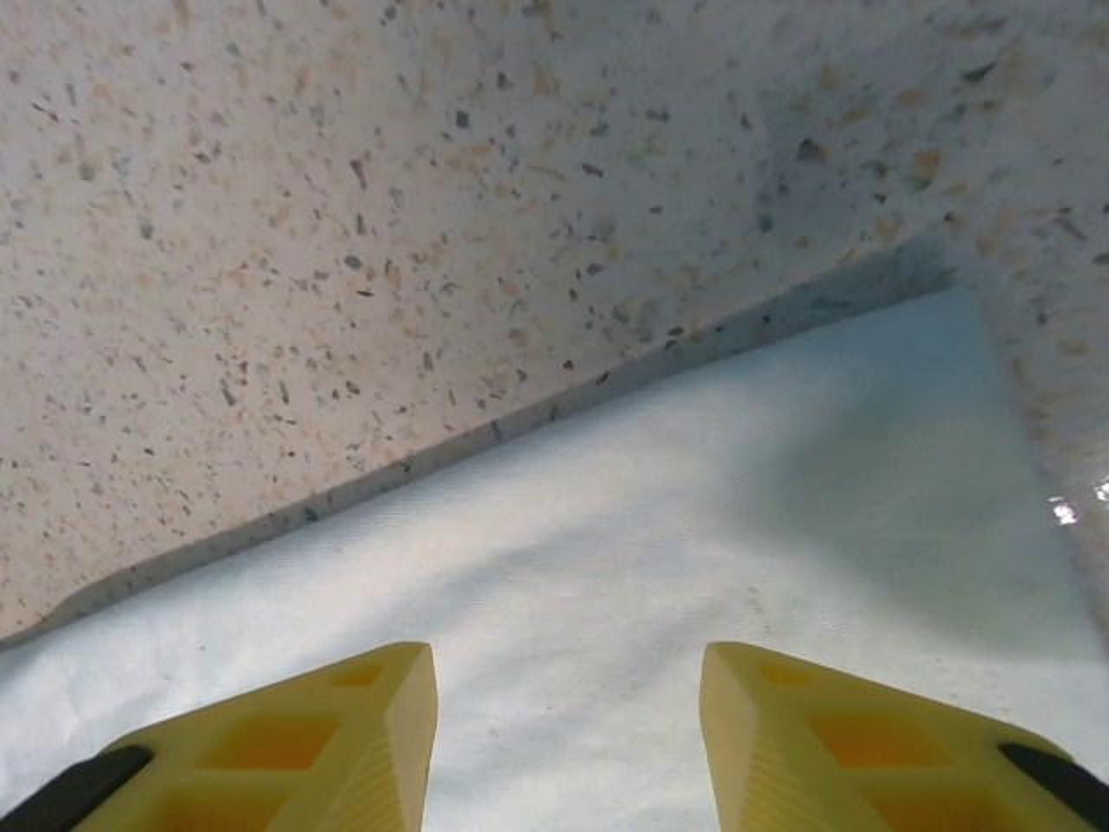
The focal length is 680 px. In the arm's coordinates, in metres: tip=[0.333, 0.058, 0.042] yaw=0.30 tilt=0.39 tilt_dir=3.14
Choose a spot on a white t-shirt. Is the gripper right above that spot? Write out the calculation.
White t-shirt: at (693, 555)
Spot straight below the gripper: (632, 557)
Offset right in the image ~ 0.010 m
Offset up in the image ~ 0.003 m
Image right, in the arm's axes = (cos(yaw), sin(yaw)) = (cos(0.30), sin(0.30)) = (0.955, 0.296)
Image up, in the arm's axes = (-sin(yaw), cos(yaw)) = (-0.296, 0.955)
Move = offset right * image right + offset up * image up = 0.010 * (0.955, 0.296) + 0.003 * (-0.296, 0.955) = (0.009, 0.006) m
New position = tip + move = (0.333, 0.058) + (0.009, 0.006) = (0.342, 0.064) m
Length of the move = sqrt(0.009**2 + 0.006**2) = 0.011 m
Lined up (within 0.02 m)? 0.011 < 0.02, so yes
